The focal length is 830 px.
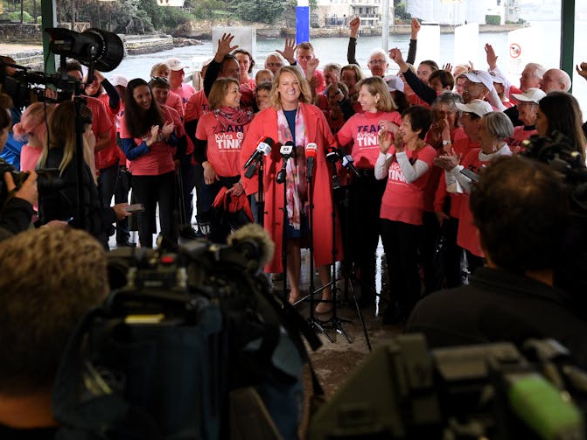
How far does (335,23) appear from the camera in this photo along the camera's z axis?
8.85 m

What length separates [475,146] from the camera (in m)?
5.25

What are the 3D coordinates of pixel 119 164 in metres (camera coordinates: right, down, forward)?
(-1.49, -0.48, 7.15)

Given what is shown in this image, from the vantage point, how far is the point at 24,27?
8.74 meters

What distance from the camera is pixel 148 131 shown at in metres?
6.48

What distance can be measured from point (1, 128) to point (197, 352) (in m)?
2.62

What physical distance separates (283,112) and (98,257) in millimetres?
4059

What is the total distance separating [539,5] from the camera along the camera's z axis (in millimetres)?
8452

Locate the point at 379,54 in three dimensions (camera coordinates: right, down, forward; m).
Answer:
(0.77, -1.48, 7.45)

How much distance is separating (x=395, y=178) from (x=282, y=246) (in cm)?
91

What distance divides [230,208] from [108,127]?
4.17 feet

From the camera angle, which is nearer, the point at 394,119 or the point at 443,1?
the point at 394,119

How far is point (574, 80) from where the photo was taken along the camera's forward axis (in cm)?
829

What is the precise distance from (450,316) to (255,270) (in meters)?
0.48

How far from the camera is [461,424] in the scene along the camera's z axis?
1090 mm

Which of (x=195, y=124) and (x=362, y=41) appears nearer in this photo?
(x=195, y=124)

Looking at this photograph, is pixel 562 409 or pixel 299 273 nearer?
pixel 562 409

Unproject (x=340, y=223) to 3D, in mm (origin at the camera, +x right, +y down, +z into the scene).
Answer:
(342, 25, 6031)

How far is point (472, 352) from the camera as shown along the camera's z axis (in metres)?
1.16

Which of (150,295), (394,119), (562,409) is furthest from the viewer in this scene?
(394,119)

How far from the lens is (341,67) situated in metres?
7.63

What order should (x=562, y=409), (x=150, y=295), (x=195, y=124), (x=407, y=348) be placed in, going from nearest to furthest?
(x=562, y=409)
(x=407, y=348)
(x=150, y=295)
(x=195, y=124)

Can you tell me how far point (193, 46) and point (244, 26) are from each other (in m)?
0.62
